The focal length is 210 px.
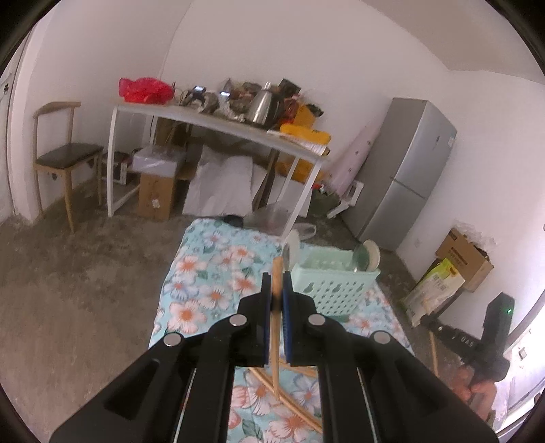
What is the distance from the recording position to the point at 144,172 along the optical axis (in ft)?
3.34

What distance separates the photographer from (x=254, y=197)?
5.242 feet

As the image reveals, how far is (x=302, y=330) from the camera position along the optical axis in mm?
71

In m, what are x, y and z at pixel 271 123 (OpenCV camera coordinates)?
(-0.004, -0.523, 0.942)

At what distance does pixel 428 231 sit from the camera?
5.807 feet

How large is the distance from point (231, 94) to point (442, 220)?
2175 mm

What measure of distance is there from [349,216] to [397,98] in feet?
4.82

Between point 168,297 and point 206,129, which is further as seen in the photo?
point 206,129

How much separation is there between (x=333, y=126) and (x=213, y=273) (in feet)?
6.85

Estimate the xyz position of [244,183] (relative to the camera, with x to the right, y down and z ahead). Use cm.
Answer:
(-20.4, -33.3, 148.2)

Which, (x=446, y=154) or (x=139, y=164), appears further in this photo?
(x=446, y=154)

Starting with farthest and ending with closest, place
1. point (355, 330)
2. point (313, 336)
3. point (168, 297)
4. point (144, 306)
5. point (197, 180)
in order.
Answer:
point (197, 180) → point (144, 306) → point (355, 330) → point (168, 297) → point (313, 336)

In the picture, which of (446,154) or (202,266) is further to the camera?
(446,154)

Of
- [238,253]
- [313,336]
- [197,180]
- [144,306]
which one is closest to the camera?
[313,336]

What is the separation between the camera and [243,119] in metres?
0.94

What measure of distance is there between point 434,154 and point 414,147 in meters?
0.29

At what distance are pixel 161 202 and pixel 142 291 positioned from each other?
23.28 inches

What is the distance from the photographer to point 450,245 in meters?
1.23

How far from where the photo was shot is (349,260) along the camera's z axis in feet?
1.31

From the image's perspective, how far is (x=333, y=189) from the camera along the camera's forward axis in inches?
80.24

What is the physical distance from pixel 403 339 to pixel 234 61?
2368 mm

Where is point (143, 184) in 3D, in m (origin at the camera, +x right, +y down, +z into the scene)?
(-0.769, -0.266, 1.056)

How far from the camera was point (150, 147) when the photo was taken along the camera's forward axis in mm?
1113
